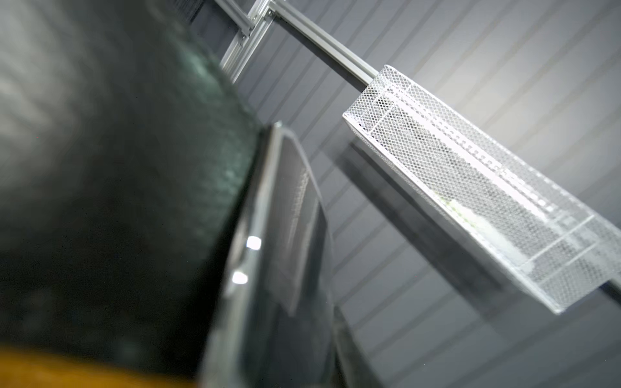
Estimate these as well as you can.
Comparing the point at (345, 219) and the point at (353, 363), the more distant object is the point at (345, 219).
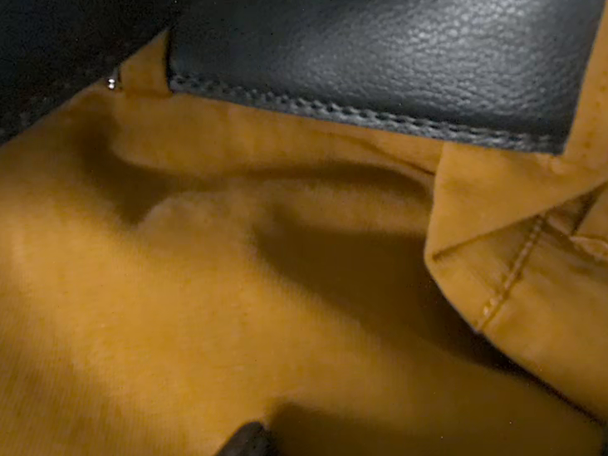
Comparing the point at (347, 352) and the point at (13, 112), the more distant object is the point at (347, 352).
